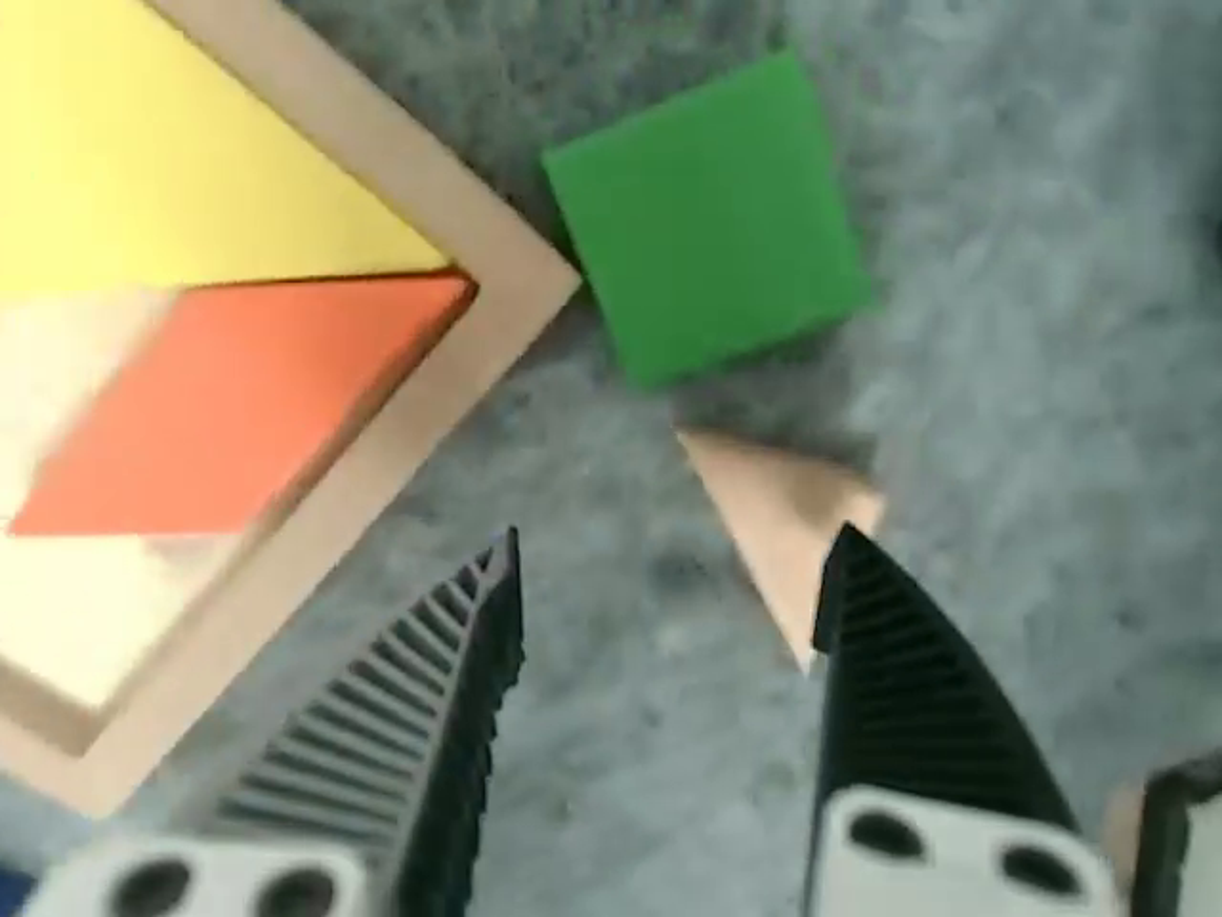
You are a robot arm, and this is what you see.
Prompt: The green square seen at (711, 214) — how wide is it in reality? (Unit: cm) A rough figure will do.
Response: 3

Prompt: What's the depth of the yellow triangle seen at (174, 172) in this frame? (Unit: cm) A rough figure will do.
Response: 11

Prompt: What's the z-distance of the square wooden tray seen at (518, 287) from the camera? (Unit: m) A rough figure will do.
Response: 0.11

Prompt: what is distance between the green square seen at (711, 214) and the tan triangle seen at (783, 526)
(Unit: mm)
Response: 50

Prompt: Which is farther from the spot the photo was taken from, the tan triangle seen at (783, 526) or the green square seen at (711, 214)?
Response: tan triangle

